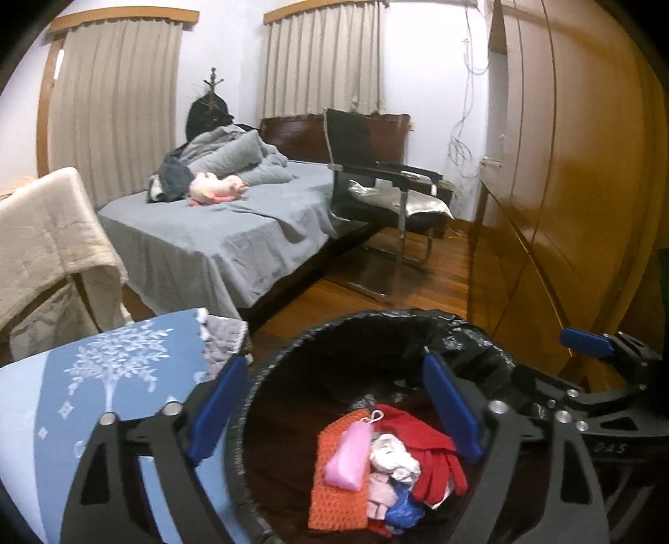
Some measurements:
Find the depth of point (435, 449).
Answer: 0.9 ft
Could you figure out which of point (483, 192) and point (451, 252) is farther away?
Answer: Point (451, 252)
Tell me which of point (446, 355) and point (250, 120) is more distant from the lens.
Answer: Point (250, 120)
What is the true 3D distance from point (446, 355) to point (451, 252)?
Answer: 5.8 ft
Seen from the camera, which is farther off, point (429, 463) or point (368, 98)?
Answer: Point (368, 98)
